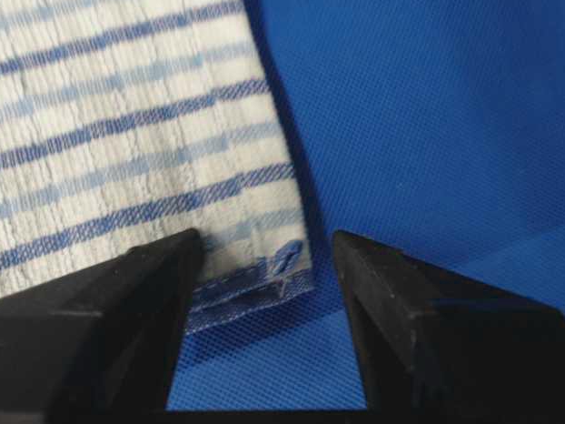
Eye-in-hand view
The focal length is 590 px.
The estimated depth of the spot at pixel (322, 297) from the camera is 17.7 centimetres.
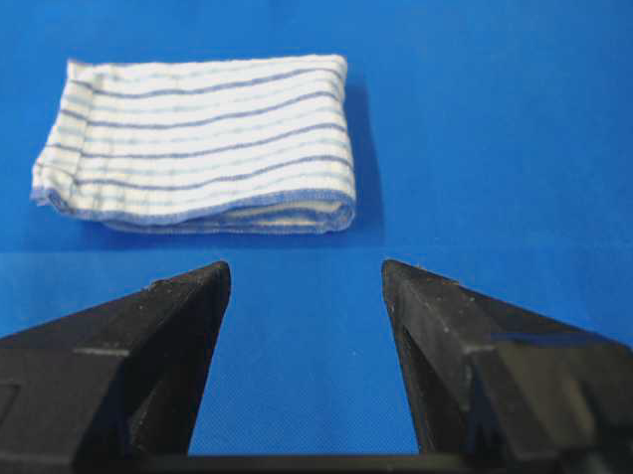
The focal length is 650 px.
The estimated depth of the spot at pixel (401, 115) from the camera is 42.3 centimetres.
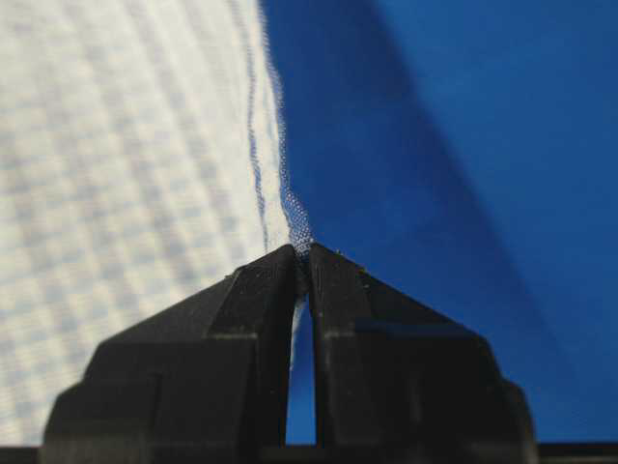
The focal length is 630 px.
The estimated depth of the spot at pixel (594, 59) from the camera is 27.2 centimetres.
